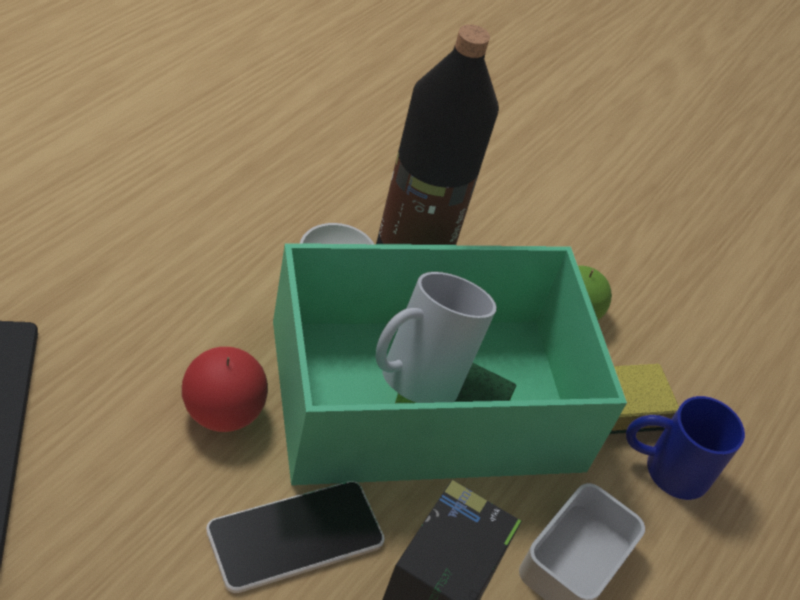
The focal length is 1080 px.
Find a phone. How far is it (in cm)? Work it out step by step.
Position in the image: (293, 536)
Opposite edges: (216, 558), (371, 510)
Apparent size = sqrt((371 - 216)^2 + (558 - 510)^2) = 162 px
Physical size: about 14.9 cm
Depth = focal length * physical size / apparent size = 1080 * 14.9 / 162 = 99.3 cm
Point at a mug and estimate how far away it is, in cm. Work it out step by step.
Position in the image: (682, 455)
Opposite edges: (648, 471), (735, 413)
Apparent size = sqrt((735 - 648)^2 + (471 - 413)^2) = 105 px
Physical size: about 10.5 cm
Depth = focal length * physical size / apparent size = 1080 * 10.5 / 105 = 108.0 cm
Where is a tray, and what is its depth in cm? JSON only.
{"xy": [581, 546], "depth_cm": 102.7}
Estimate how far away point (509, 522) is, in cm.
84.6
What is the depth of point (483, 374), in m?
1.095
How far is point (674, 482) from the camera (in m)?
1.074
